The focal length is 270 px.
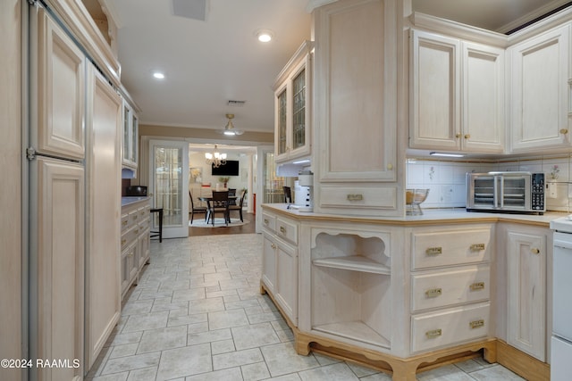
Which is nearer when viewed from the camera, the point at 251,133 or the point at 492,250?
the point at 492,250

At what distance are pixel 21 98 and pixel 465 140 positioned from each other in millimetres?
2399

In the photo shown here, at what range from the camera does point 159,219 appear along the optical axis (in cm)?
524

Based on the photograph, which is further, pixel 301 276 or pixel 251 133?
pixel 251 133

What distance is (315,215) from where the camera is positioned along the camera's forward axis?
71.1 inches

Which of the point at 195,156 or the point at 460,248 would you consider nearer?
the point at 460,248

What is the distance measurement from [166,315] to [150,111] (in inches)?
151

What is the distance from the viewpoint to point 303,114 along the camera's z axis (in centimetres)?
217

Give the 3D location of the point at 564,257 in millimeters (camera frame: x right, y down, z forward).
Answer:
(1327, 319, 1296)

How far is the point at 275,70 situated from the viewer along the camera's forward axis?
3.21 metres

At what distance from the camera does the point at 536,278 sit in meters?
1.56

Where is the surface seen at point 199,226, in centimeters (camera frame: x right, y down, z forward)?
(-232, 96, 732)

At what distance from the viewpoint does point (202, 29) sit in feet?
7.74

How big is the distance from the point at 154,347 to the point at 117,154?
142 cm

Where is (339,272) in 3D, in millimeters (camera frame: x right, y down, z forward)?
(371, 573, 1896)

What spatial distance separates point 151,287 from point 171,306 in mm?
594

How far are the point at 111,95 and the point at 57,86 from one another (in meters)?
0.79

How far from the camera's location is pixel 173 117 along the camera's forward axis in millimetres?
5270

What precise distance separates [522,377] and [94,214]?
106 inches

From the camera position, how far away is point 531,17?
2.15 m

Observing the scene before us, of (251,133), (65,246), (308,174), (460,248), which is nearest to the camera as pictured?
(65,246)

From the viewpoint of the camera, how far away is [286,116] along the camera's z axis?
2.53 meters

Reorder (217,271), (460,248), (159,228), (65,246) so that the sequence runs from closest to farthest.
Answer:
(65,246) < (460,248) < (217,271) < (159,228)
